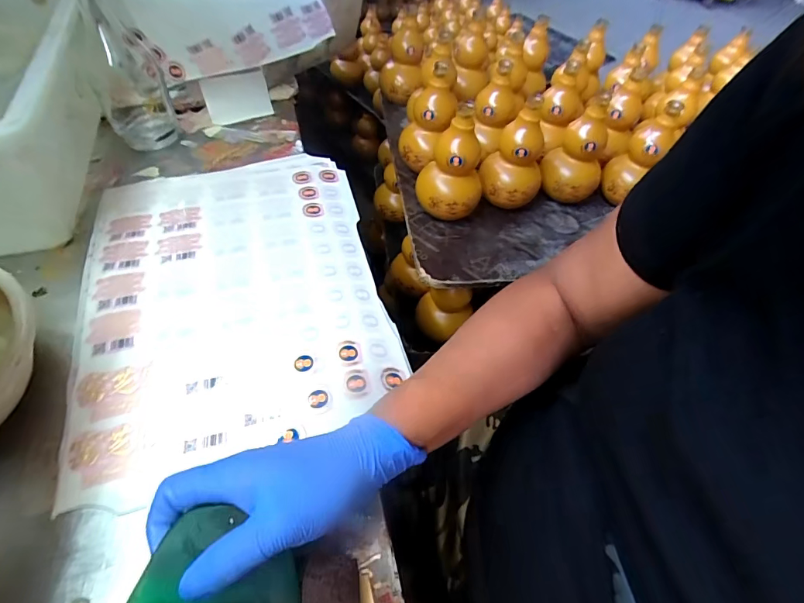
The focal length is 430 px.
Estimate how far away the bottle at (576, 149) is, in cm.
72.4
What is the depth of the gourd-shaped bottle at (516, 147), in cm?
69.2
